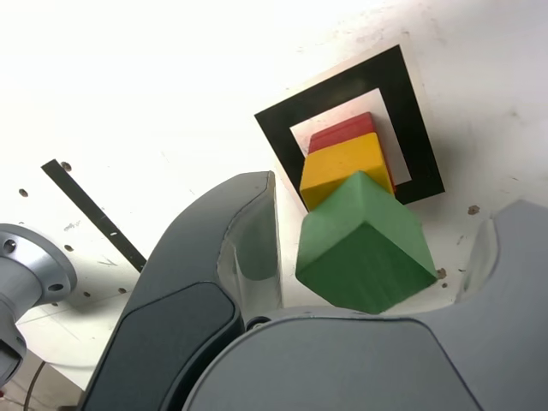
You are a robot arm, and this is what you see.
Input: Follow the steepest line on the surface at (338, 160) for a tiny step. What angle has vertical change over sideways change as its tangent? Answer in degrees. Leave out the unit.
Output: 89
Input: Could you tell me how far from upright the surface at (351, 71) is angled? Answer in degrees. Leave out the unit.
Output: 90
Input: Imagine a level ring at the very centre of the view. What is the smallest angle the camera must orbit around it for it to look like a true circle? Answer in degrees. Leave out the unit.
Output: 35
